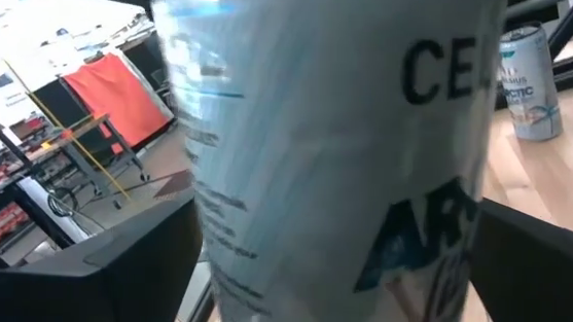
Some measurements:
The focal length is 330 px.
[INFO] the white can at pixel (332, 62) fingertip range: 7 centimetres.
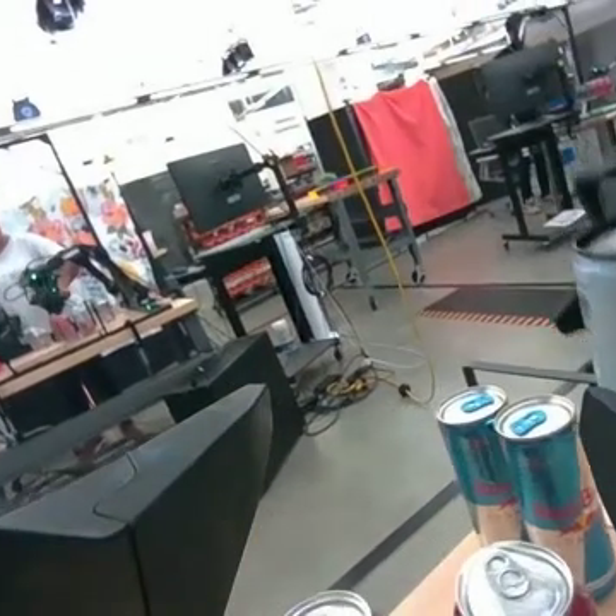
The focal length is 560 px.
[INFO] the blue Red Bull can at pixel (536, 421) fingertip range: 26 centimetres.
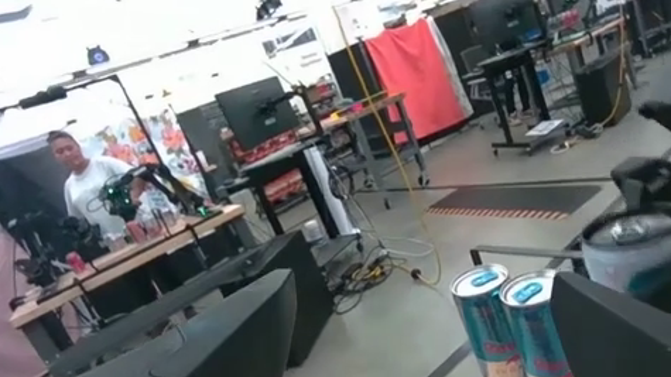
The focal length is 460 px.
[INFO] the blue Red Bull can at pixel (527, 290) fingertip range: 27 centimetres.
